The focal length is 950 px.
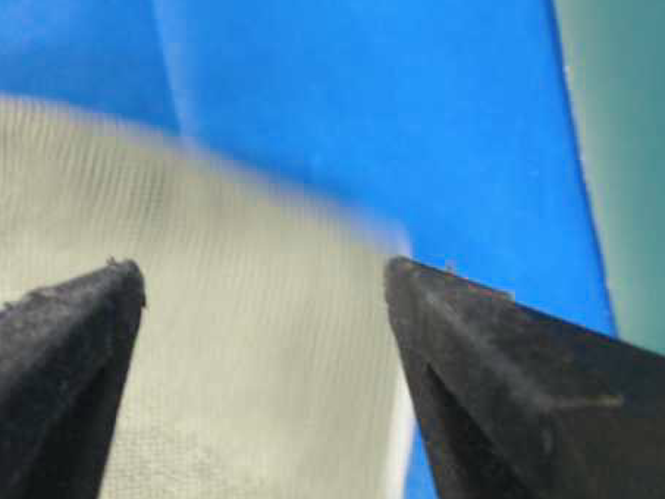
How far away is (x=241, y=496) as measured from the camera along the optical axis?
27.7 centimetres

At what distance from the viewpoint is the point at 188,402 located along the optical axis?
272mm

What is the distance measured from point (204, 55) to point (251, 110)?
0.022 metres

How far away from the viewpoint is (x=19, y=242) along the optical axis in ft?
0.841

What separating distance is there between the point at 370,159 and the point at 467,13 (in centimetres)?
6.7

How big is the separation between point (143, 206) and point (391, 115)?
9.1 centimetres

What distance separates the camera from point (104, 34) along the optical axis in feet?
0.905

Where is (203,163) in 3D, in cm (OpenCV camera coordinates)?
(-3.9, -2.6, 28.4)

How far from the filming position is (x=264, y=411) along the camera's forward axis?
0.927ft

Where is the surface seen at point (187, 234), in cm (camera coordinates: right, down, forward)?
(-4.3, -0.5, 27.8)

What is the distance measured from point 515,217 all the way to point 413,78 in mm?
60

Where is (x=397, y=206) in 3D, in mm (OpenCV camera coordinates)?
(21, -14, 313)

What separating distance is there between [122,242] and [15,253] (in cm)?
3.0

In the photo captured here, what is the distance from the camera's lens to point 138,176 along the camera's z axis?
0.274m

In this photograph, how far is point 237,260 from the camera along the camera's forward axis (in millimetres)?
284

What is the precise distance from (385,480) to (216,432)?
0.190ft

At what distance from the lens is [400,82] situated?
31.9cm

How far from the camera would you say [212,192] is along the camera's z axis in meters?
0.284
